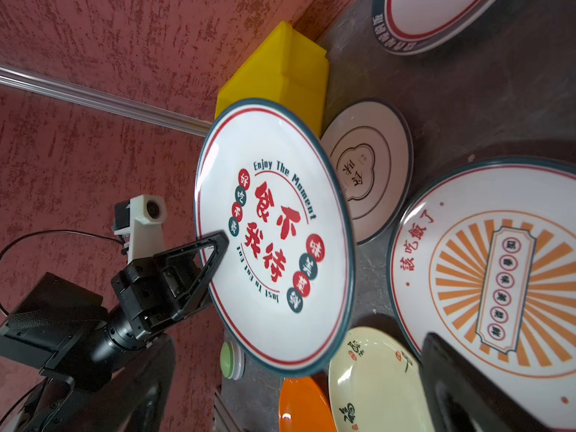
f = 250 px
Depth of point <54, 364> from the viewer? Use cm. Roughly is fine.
That's 27 centimetres.
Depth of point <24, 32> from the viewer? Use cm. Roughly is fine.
That's 49 centimetres.
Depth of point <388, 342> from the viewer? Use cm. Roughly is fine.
That's 27 centimetres.
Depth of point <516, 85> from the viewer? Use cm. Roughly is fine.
That's 20 centimetres.
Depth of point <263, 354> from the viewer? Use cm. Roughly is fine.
That's 21 centimetres.
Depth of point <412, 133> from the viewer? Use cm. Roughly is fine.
That's 27 centimetres.
